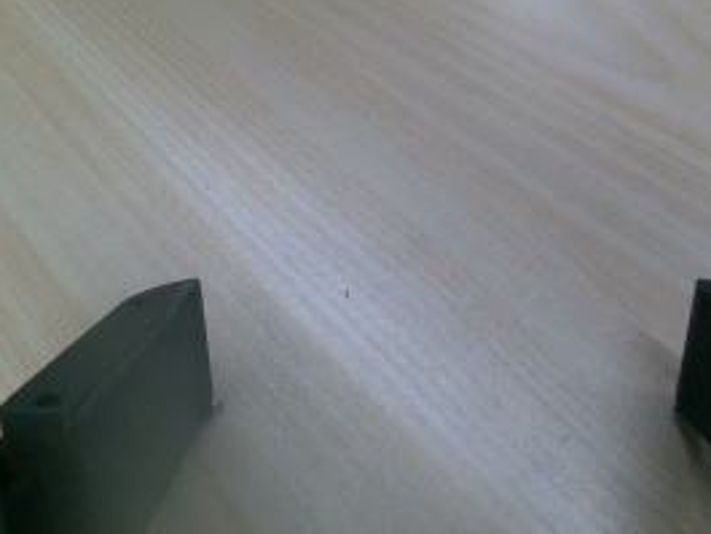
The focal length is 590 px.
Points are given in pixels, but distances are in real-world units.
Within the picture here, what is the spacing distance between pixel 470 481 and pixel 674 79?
0.107 meters

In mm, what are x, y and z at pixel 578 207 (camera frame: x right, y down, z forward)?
(47, -12, 119)

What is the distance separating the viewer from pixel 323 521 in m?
0.093

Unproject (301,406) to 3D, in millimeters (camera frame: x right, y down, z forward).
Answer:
(-9, 24, 102)

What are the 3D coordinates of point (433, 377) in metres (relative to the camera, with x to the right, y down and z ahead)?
(0.014, 0.020, 0.103)

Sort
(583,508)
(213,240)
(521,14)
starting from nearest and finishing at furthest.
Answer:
(583,508) → (213,240) → (521,14)

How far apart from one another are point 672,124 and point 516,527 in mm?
95

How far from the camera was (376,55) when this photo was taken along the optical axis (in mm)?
144

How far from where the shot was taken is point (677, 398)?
97 mm

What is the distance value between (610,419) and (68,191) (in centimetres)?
11.8

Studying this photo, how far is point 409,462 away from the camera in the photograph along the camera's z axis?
0.097m

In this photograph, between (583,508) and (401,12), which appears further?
(401,12)

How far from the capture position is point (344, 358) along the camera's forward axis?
106 millimetres

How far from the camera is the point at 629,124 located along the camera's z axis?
0.424 feet

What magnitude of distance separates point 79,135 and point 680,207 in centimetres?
13.3

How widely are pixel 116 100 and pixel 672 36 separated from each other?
13.7cm

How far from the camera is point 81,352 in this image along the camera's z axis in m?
0.068

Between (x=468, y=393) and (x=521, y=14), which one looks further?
(x=521, y=14)

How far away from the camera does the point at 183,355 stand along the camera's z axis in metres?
0.082

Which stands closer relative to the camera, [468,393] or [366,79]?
[468,393]

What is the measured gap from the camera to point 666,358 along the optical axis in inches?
4.02

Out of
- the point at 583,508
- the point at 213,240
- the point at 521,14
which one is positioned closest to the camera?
the point at 583,508

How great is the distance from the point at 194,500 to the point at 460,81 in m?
0.106
